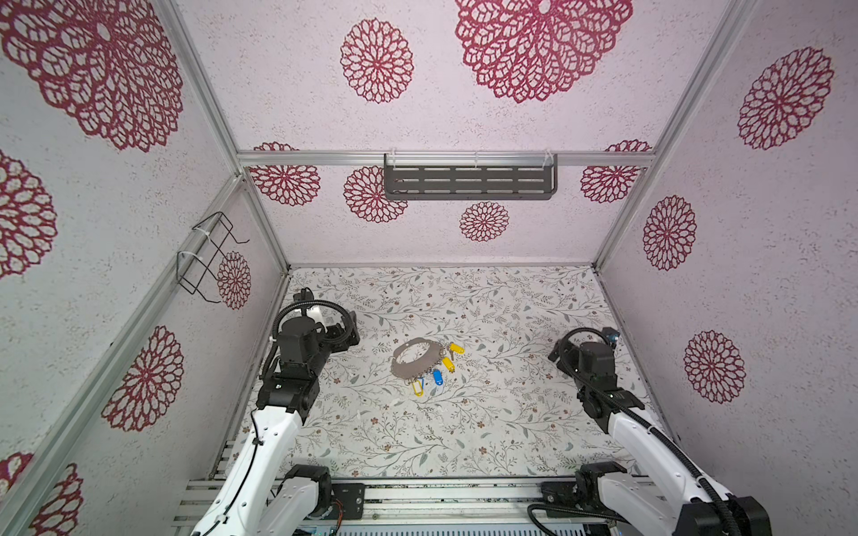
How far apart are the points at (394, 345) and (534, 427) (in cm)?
45.5
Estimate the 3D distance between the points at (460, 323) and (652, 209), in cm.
67.5
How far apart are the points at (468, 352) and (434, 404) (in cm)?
19.7
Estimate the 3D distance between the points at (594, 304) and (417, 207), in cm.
68.3
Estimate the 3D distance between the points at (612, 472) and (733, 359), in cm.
39.1
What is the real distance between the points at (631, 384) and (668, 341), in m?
0.161
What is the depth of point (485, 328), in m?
1.072
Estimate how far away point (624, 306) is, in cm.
116.2
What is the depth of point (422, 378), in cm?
94.9
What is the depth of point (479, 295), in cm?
115.7
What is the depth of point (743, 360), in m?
0.722
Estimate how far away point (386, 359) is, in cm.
99.1
